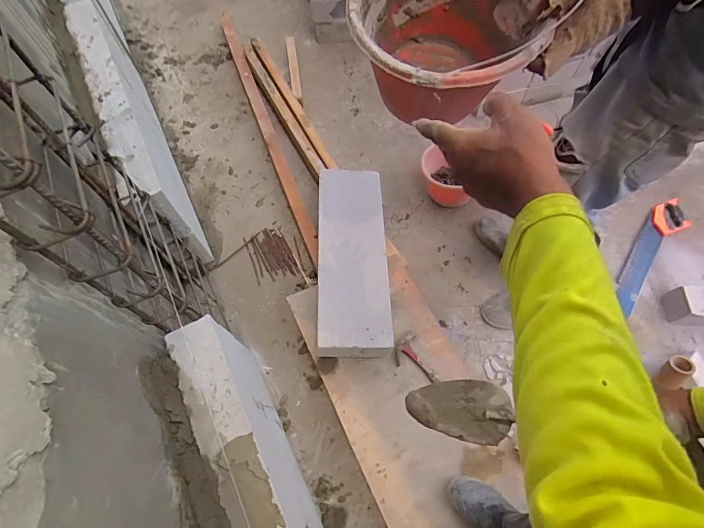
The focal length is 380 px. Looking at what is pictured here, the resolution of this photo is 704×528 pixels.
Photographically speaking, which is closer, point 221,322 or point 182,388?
point 182,388

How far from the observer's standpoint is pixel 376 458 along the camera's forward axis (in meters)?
0.983

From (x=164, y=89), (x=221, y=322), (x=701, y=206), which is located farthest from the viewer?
(x=164, y=89)

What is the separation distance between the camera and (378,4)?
535 millimetres

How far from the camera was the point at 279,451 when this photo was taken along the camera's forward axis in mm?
947

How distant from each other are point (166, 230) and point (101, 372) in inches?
21.86

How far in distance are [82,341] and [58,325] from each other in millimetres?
48

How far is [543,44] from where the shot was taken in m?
0.432

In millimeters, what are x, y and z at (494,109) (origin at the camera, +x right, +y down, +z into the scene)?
(121, -131, 320)

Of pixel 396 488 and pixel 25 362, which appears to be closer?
pixel 25 362

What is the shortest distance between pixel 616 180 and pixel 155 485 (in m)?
0.906

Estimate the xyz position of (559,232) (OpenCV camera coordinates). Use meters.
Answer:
(0.138, -0.021, 0.251)

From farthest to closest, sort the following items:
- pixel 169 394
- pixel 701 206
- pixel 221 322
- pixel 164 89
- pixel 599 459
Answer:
pixel 164 89
pixel 701 206
pixel 221 322
pixel 169 394
pixel 599 459

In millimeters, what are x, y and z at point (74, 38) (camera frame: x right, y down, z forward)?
(-942, -764, 1275)

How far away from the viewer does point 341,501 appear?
3.354 ft

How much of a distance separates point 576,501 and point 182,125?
1908 mm

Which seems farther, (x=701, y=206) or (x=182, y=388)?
(x=701, y=206)

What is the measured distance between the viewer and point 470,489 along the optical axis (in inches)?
36.61

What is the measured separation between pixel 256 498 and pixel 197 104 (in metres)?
1.694

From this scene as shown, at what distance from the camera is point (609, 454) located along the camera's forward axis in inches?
6.90

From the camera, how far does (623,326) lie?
0.714 feet

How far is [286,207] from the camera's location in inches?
56.28

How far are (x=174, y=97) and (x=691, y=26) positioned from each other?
6.216 feet
